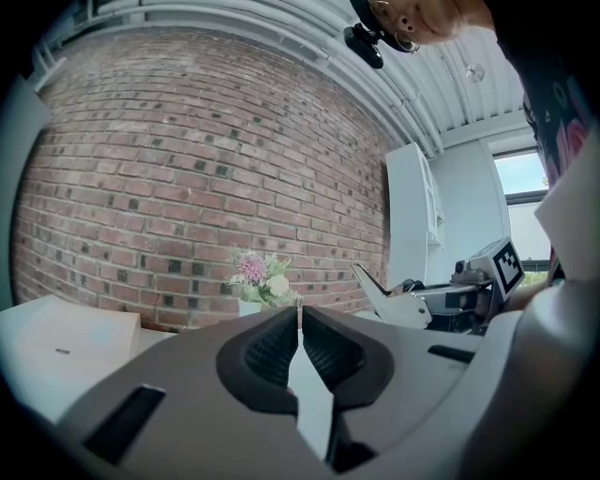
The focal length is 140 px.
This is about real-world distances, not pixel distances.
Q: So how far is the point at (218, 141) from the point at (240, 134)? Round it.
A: 10 centimeters.
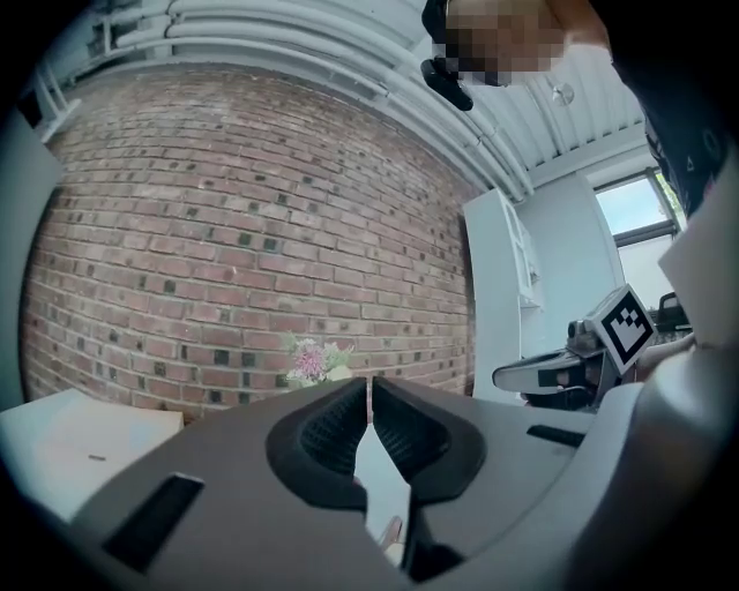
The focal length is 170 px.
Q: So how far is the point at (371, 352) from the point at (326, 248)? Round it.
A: 42 centimeters.
